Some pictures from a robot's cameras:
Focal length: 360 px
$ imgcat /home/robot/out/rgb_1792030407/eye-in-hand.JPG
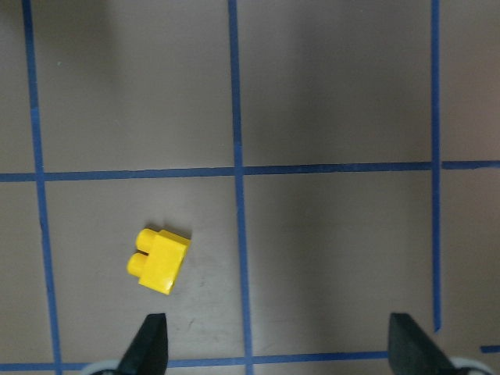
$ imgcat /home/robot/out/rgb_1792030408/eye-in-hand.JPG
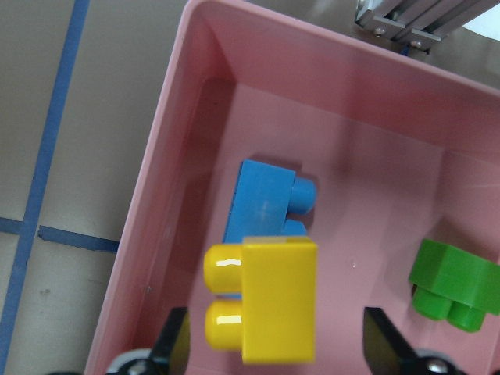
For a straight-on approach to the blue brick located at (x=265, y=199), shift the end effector 4 millimetres left and 40 millimetres up.
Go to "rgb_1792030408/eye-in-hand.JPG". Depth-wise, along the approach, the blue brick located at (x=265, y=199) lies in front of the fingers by 96 millimetres.
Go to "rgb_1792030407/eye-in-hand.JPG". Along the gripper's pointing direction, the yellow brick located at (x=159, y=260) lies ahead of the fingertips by 248 millimetres.
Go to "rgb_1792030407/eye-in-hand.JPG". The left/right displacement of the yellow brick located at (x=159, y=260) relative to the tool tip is 120 millimetres left.
